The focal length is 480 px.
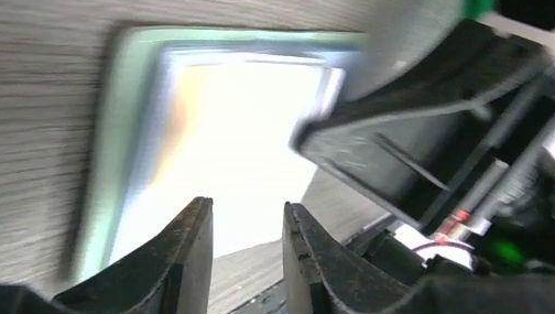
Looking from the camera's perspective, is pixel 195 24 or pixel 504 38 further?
pixel 504 38

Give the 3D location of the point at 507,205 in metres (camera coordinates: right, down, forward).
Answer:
(0.128, 0.027, 0.271)

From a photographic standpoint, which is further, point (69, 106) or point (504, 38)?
point (504, 38)

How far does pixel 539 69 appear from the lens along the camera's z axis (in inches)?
8.57

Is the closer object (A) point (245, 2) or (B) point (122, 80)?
(B) point (122, 80)

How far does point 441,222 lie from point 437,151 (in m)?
0.03

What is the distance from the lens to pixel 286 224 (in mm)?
124

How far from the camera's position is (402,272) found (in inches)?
22.06

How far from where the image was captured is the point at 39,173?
125 millimetres

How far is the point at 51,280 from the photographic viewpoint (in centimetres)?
15.5

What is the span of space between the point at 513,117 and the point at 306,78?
97mm

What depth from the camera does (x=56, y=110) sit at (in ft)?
0.39

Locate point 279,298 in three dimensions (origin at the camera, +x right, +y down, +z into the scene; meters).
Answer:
(0.001, 0.122, 0.415)

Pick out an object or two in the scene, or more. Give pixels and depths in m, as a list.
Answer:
- holder (107, 133): 0.137 m

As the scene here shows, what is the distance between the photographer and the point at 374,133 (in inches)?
8.15

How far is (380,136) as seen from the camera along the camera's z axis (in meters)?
0.21

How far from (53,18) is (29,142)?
0.03 m

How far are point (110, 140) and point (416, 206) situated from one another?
0.15 meters
